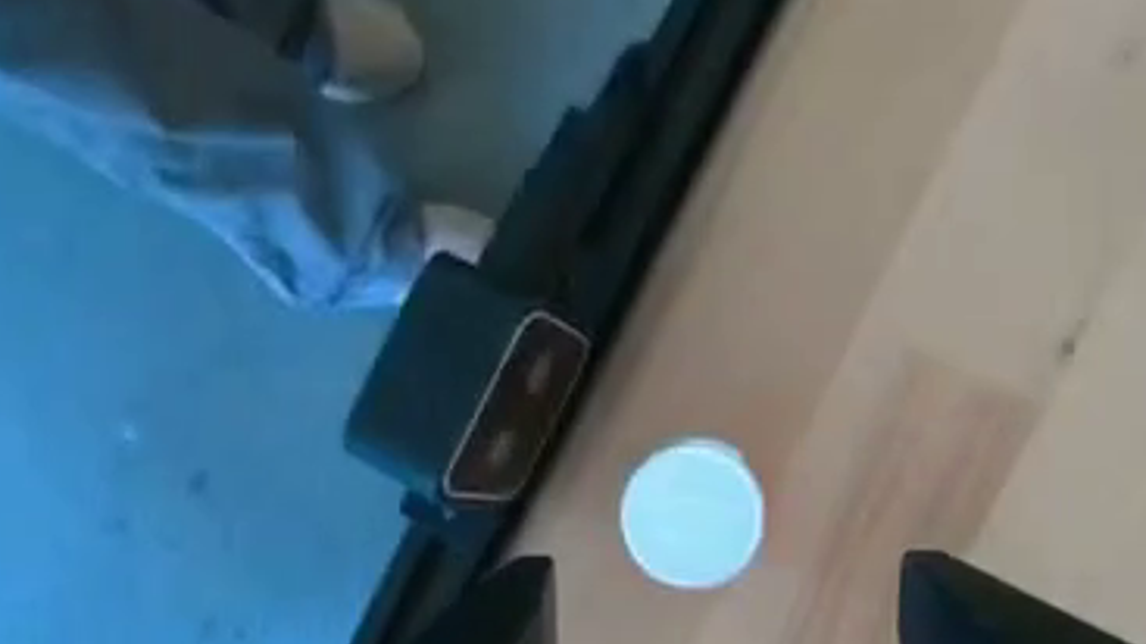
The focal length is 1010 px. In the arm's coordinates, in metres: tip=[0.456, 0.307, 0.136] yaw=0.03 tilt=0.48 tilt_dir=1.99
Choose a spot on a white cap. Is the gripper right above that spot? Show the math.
White cap: pixel (694, 508)
Where the gripper would land: (800, 547)
Gap right in the picture ≈ -0.017 m
Gap up in the picture ≈ 0.010 m
Picture right, in the arm's axes = (cos(yaw), sin(yaw)) = (cos(0.03), sin(0.03)) = (1.000, 0.030)
Picture up, in the arm's axes = (-sin(yaw), cos(yaw)) = (-0.030, 1.000)
Move = gap right × picture right + gap up × picture up = -0.017 × (1.000, 0.030) + 0.010 × (-0.030, 1.000) = (-0.017, 0.009) m
Target = tip + move = (0.456, 0.307) + (-0.017, 0.009) = (0.439, 0.316) m
Distance to move = √((-0.017)² + 0.009²) = 0.019 m
Lined up (within 0.02 m)? 0.019 < 0.02, so yes
